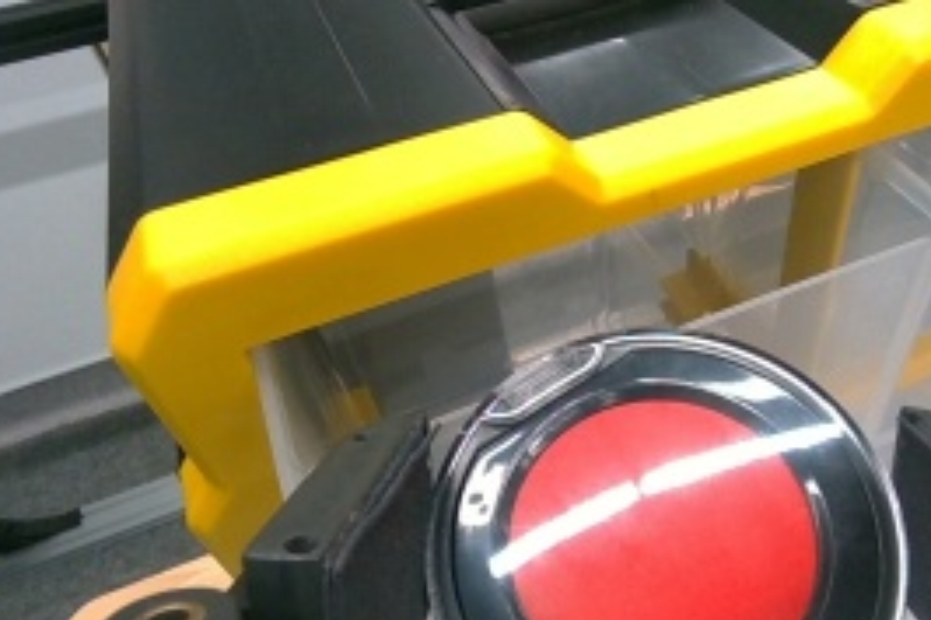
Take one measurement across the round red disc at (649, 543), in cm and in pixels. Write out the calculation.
Actual size: about 3.2 cm
Opposite edges: (523, 480), (799, 618)
Apparent size = sqrt((799 - 523)^2 + (618 - 480)^2) = 309 px
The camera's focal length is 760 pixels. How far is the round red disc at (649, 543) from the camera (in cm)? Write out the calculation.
Depth = focal length * actual size / apparent size = 760 * 3.2 / 309 = 7.9 cm
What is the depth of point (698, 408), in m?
0.08
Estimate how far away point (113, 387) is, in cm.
138.5
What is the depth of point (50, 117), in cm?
107.3
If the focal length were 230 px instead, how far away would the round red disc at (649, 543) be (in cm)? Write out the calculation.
Depth = focal length * actual size / apparent size = 230 * 3.2 / 309 = 2.4 cm
